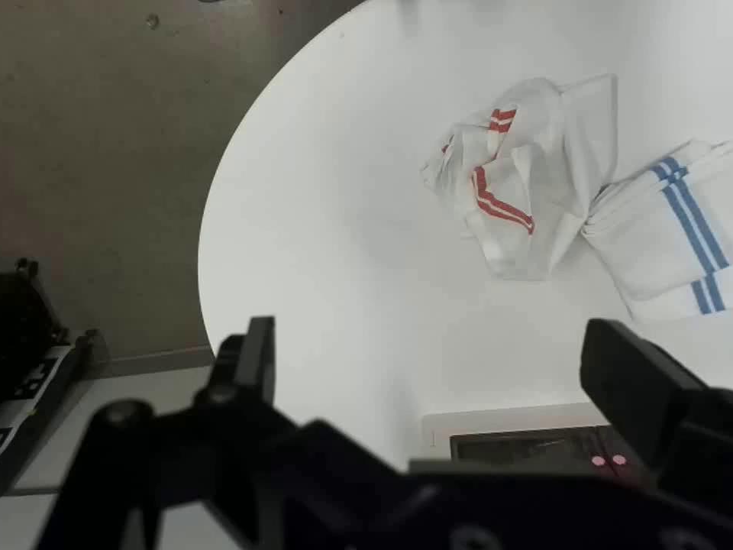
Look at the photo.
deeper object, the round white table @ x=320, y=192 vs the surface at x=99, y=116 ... surface at x=99, y=116
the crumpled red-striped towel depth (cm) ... 58
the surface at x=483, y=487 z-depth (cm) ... 10
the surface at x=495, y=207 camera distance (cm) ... 61
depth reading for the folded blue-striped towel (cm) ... 66
